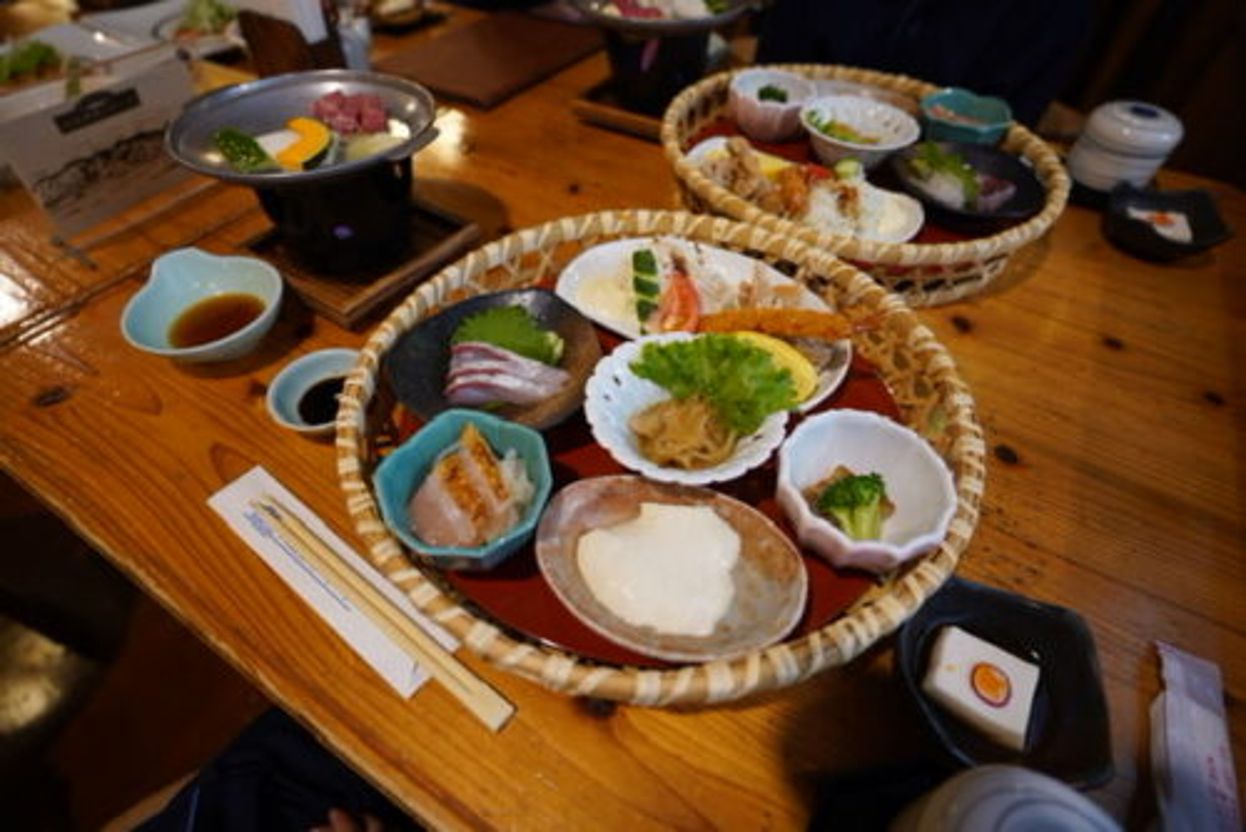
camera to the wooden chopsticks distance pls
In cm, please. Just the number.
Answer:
42.6
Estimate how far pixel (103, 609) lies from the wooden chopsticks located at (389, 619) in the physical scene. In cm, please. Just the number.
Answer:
35.2
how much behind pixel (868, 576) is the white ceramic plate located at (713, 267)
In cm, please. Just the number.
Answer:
16.1
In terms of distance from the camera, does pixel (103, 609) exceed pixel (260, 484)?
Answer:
yes
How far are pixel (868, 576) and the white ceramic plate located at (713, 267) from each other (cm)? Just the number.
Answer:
26.4
